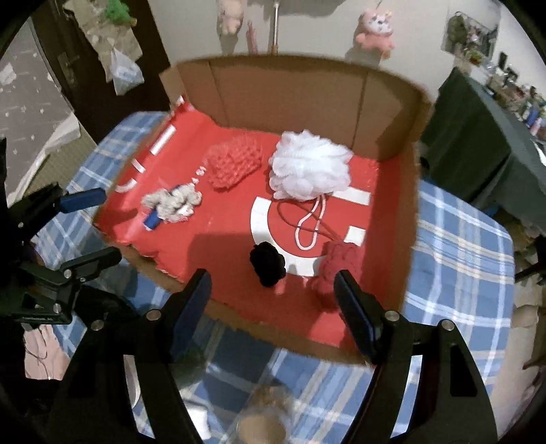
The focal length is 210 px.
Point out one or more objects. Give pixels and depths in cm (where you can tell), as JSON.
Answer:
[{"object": "open cardboard tray", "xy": [299, 85], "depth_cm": 22.6}, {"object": "blue plaid cloth", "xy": [456, 245]}]

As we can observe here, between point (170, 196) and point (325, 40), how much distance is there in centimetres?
109.1

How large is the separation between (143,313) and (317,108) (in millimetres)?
347

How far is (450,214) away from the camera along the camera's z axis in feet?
0.75

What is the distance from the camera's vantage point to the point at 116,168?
0.35 meters

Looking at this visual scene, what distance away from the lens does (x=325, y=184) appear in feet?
0.68

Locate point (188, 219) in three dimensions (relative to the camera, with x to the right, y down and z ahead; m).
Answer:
(-0.108, 0.002, 0.261)

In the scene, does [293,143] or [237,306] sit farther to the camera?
[293,143]

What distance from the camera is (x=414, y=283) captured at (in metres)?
0.19

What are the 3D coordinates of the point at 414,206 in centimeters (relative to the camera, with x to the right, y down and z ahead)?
(13.0, -1.0, 16.0)

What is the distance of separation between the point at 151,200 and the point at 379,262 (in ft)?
0.89

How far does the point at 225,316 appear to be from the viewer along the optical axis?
17.5 cm

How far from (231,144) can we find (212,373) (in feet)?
0.87

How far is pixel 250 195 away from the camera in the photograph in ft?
0.88

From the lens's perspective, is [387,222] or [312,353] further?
[387,222]

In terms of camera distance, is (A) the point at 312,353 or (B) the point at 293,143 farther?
(B) the point at 293,143

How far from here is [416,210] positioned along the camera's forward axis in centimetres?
15.3

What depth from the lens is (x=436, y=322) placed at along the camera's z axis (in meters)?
0.17
